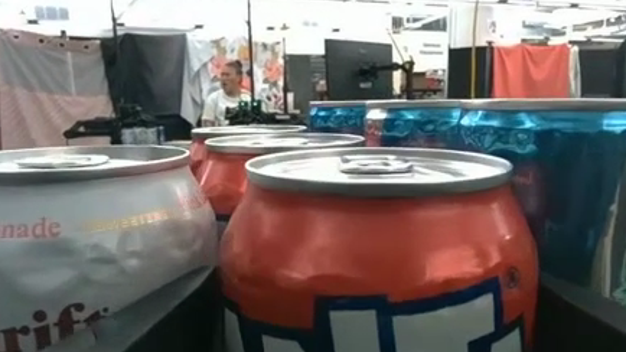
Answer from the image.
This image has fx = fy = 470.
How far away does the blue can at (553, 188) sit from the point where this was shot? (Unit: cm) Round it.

11 centimeters

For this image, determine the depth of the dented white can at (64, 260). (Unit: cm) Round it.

8 centimeters

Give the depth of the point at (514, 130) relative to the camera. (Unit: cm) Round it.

11 centimeters

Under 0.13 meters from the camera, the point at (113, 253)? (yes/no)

yes

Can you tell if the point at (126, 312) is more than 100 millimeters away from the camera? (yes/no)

no

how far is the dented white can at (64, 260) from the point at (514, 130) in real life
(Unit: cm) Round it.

10 centimeters

